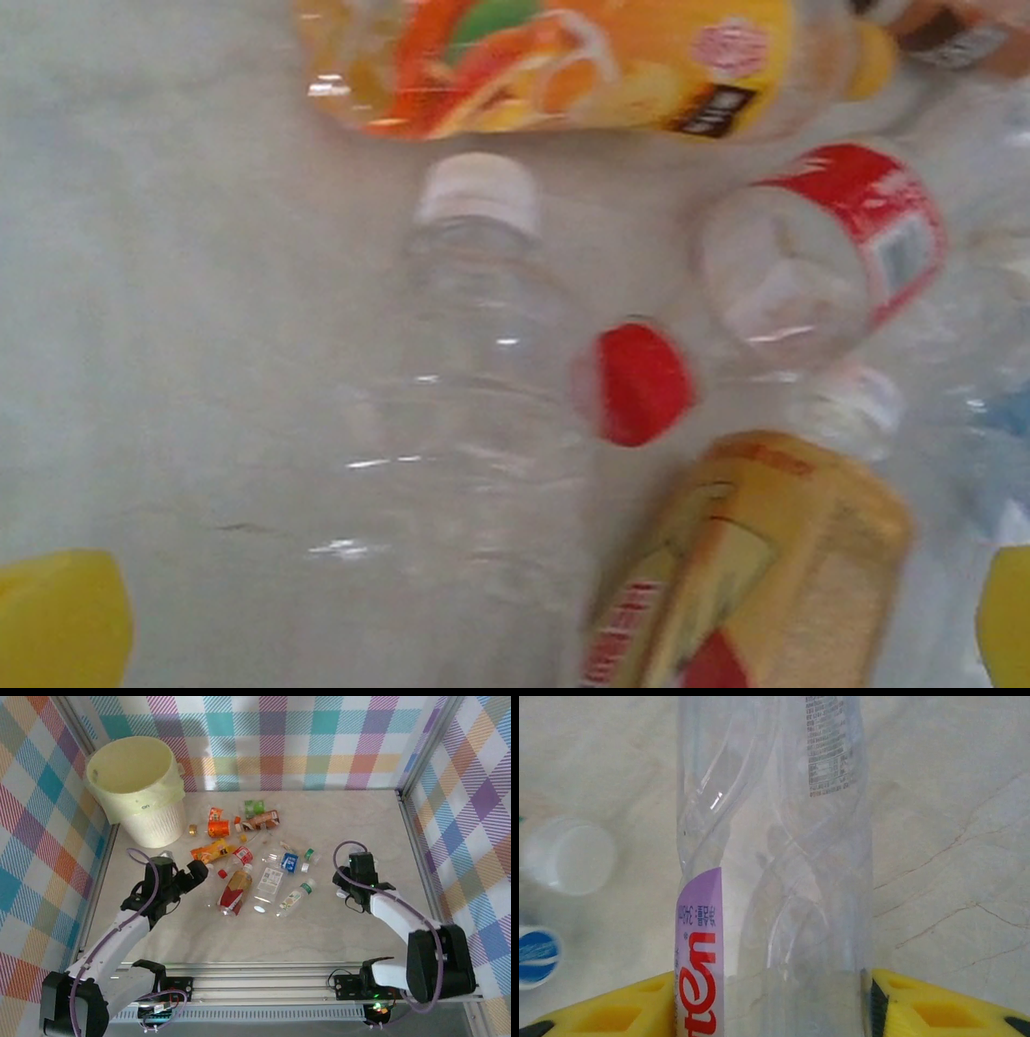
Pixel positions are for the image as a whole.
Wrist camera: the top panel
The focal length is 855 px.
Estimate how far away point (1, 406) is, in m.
0.17
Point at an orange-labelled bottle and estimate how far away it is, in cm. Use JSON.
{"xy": [558, 31], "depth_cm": 19.8}
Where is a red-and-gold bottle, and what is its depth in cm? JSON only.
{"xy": [753, 617], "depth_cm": 20.1}
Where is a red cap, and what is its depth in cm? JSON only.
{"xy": [631, 380], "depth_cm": 21.4}
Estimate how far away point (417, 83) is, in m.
0.19
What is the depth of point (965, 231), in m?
0.36
